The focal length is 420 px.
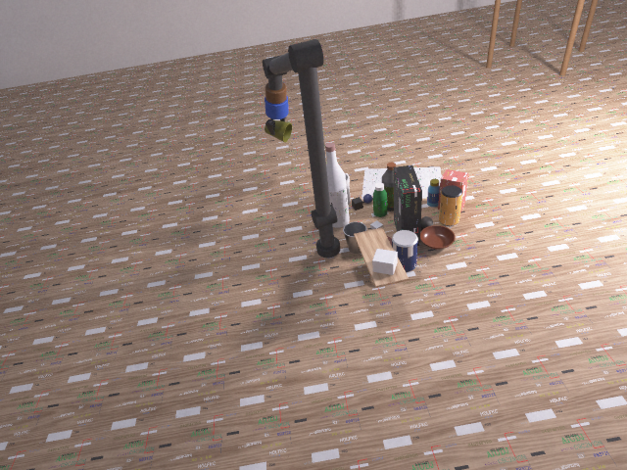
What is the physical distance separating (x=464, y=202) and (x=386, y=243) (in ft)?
1.359

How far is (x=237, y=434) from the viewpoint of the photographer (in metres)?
0.943

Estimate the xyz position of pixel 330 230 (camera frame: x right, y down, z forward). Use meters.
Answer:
(0.053, -0.014, 1.295)

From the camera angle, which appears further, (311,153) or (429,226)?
(429,226)

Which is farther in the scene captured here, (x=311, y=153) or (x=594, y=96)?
(x=594, y=96)

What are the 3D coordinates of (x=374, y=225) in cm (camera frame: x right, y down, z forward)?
(20.7, -3.1, 141.4)

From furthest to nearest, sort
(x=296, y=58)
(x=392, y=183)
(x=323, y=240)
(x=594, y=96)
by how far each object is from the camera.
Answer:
(x=594, y=96) → (x=392, y=183) → (x=323, y=240) → (x=296, y=58)

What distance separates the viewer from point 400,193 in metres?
1.227

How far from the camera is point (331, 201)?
1.386m

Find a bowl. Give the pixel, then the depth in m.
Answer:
(437, 237), 1.347 m

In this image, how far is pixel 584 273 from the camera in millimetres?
1164

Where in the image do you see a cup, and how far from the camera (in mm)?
[281, 130], 1488 mm

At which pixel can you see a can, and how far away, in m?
[450,205], 1.330 m

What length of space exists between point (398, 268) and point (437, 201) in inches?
17.30

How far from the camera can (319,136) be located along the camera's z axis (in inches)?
42.03

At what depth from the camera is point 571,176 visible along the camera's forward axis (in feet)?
4.940

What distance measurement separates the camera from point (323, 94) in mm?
2377

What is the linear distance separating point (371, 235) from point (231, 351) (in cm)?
51.6

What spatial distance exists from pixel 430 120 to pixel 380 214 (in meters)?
0.758

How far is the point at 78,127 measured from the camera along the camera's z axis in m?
2.466
